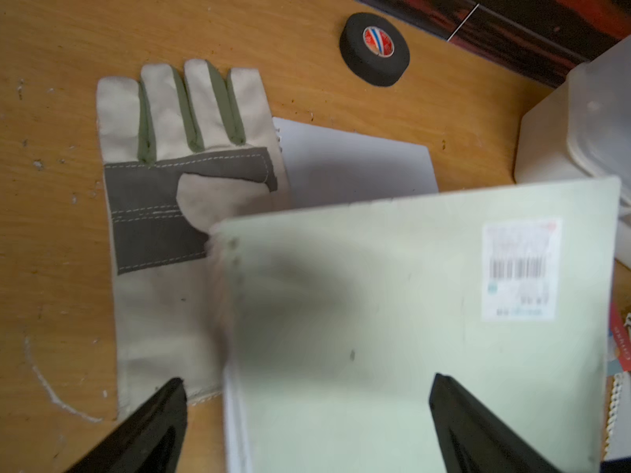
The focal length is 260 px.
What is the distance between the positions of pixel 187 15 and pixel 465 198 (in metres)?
0.295

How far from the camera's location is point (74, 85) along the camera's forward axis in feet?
0.645

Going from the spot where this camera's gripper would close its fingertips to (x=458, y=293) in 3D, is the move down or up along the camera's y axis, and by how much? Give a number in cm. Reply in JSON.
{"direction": "up", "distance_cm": 2.2}

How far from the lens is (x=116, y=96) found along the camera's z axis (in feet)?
0.665

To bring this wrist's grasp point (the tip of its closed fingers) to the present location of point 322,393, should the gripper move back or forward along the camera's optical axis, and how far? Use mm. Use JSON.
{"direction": "forward", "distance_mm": 57}

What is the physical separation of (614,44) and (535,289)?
53.5cm

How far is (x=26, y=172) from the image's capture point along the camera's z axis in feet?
0.557

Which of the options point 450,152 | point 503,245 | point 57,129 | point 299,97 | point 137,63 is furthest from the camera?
point 450,152

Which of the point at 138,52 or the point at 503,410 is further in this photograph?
the point at 138,52

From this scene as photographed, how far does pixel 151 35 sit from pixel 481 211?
11.66 inches

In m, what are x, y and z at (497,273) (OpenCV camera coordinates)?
(0.097, 0.018, 0.146)

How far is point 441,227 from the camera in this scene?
14.1cm

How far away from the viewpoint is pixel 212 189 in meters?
0.211

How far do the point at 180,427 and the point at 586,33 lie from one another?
2.152 ft

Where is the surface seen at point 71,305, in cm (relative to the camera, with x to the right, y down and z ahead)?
(-15.4, 4.1, 15.9)

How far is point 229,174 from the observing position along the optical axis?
0.219 metres

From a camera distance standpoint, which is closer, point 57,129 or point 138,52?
point 57,129

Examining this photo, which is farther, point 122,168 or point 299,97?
point 299,97

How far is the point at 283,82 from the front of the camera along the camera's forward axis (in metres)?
0.272

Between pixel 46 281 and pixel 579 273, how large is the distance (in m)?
0.311

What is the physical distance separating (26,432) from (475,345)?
252 mm

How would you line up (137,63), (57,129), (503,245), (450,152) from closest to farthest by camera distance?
1. (503,245)
2. (57,129)
3. (137,63)
4. (450,152)

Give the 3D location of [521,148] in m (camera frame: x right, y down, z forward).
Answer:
(0.271, -0.109, 0.364)

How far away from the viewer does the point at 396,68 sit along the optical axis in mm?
313

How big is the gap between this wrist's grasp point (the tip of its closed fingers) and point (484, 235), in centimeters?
11.5

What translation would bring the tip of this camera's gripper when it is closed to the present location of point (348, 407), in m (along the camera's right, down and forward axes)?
(0.023, 0.042, 0.059)

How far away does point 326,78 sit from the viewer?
0.294 metres
